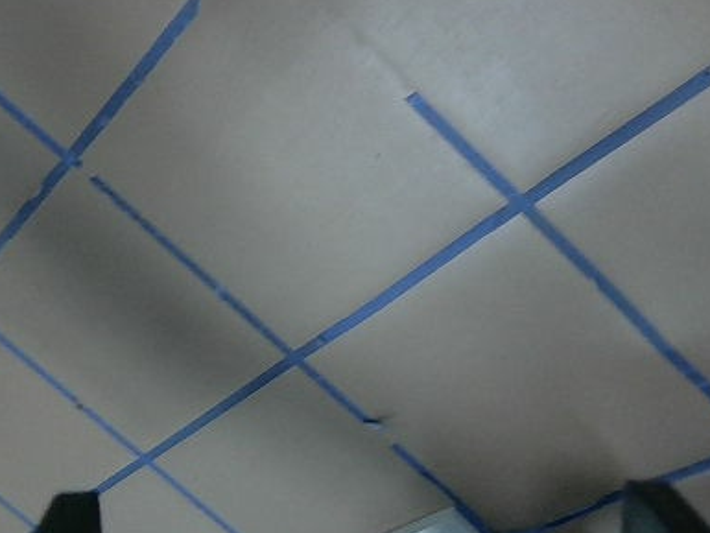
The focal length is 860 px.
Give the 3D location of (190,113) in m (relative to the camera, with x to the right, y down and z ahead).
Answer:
(-0.115, -0.107, 0.588)

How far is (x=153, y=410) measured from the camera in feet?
2.61

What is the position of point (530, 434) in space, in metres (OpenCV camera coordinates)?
(0.133, 0.128, 0.683)

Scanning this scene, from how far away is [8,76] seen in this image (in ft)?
2.01

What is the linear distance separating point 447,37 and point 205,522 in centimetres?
58.1

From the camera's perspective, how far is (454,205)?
1.891ft

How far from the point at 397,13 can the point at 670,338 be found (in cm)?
28.5

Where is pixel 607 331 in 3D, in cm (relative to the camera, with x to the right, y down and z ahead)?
(17.1, 4.3, 60.5)

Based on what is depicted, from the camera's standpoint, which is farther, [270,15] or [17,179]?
[17,179]

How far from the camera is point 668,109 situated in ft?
1.64

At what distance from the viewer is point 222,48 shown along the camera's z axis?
0.55m

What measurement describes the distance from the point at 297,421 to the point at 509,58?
38.1 cm

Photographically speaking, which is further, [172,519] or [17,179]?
[172,519]

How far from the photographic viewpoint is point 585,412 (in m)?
0.65

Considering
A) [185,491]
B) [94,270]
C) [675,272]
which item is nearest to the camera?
[675,272]

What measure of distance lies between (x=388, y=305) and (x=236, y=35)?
22.8cm

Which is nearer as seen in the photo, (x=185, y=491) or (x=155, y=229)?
(x=155, y=229)

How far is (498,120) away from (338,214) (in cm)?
13.7

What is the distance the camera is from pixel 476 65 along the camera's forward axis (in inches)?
20.18

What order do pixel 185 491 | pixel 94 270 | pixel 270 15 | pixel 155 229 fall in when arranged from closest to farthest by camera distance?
pixel 270 15, pixel 155 229, pixel 94 270, pixel 185 491

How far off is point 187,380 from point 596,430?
0.34 metres

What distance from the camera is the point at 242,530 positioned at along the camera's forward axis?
87.0 cm

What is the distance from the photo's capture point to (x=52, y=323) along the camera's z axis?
2.510ft
